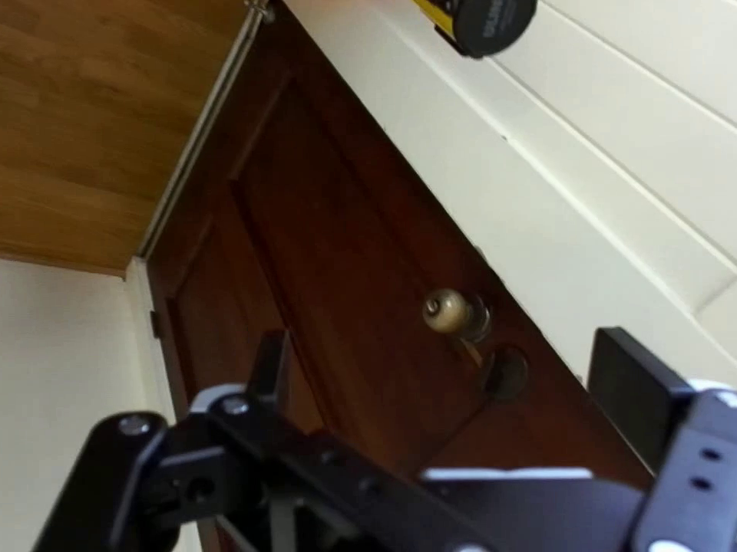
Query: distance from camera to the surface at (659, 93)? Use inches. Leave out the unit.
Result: 21.9
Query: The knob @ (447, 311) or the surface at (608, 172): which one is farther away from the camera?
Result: knob @ (447, 311)
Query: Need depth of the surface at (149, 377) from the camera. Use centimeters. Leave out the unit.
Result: 150.7
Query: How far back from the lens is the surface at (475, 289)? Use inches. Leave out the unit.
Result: 30.1
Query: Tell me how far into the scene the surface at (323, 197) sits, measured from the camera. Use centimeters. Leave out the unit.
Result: 104.9
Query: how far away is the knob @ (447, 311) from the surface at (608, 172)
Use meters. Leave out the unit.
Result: 0.254
